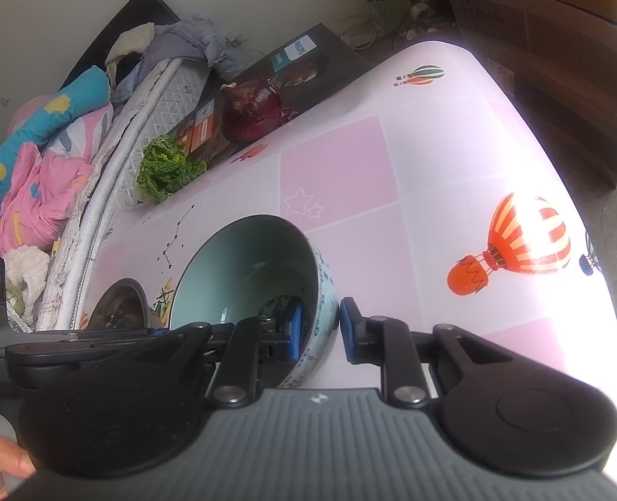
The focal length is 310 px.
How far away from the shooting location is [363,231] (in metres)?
0.209

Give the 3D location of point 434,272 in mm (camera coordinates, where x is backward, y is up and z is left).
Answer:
(-169, -14, -73)

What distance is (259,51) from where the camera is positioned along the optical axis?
1.406 metres

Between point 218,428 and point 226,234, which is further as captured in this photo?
point 226,234

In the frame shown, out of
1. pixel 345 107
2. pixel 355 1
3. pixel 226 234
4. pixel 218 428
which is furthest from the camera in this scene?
pixel 355 1

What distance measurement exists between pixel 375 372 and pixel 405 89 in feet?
0.799

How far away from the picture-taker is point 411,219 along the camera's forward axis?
0.192 m

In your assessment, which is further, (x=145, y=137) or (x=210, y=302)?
(x=145, y=137)

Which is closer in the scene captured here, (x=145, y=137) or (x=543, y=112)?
(x=543, y=112)

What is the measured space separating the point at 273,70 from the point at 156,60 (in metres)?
0.862

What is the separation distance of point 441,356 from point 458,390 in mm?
23

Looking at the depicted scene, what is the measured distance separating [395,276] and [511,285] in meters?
0.071

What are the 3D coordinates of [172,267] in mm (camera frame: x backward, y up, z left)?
(-317, -20, 151)

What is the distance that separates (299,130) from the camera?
1.007 ft

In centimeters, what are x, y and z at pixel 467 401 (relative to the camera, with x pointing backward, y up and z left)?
(-5.1, -3.2, -3.2)

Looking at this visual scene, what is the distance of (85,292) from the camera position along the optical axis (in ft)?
1.839

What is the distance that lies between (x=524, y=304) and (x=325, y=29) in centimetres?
64.2

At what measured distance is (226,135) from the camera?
1.354 feet

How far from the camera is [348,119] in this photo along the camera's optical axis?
267 mm

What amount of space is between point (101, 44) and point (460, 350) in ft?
6.564

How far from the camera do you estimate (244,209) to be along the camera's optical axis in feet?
0.948

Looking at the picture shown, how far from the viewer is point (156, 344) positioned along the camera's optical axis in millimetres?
77

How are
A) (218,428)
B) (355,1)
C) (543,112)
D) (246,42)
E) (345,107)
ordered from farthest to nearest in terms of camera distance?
(246,42), (355,1), (543,112), (345,107), (218,428)
